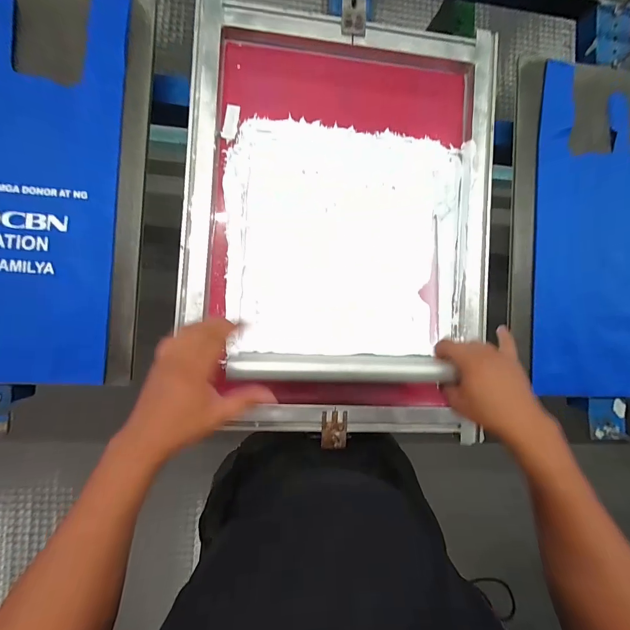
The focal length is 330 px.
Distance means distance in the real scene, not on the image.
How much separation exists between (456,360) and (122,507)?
38.2 cm

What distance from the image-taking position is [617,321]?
59.0 centimetres

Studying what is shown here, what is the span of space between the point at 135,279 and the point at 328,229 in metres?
0.305

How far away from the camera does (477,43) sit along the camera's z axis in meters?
0.514

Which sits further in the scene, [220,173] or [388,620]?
[220,173]

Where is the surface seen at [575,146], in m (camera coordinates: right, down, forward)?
(0.470, -0.305, 0.568)

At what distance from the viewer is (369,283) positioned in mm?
545

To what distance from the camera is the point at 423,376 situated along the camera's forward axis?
421 mm

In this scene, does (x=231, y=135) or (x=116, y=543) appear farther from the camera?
(x=231, y=135)

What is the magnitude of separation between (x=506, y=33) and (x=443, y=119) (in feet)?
4.428

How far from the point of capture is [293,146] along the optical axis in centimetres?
52.6

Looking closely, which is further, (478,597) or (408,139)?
(408,139)

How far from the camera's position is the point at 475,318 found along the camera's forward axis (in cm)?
52.5

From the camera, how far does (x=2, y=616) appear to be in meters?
0.281

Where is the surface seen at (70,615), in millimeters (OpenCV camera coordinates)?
(-203, 251, 293)

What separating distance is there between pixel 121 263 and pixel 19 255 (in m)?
0.137

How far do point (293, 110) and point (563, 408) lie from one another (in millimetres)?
737

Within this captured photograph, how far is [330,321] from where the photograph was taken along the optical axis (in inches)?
21.39

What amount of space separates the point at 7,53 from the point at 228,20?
1.054 ft

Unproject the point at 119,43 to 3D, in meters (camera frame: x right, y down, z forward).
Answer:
(-0.295, -0.413, 0.511)

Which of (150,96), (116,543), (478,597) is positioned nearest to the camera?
(478,597)

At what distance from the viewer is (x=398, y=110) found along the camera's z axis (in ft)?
1.737

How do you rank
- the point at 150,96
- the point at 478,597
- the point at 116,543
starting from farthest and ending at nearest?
the point at 150,96 > the point at 116,543 > the point at 478,597
